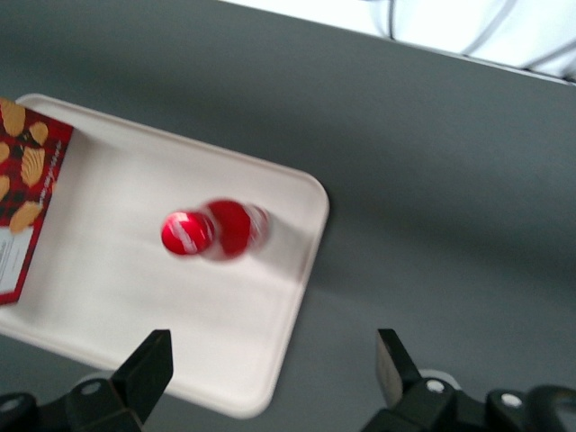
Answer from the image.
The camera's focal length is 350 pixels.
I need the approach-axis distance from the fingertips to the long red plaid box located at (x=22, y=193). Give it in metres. 0.202 m
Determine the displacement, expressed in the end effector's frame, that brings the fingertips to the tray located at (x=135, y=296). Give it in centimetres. Left 16.6 cm, down 6.5 cm and forward 22.2 cm
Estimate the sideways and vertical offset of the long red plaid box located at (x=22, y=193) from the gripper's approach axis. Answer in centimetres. Left 26.6 cm and up 5.2 cm
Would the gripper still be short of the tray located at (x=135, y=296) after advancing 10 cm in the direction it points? Yes
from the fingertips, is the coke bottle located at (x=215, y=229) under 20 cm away Yes
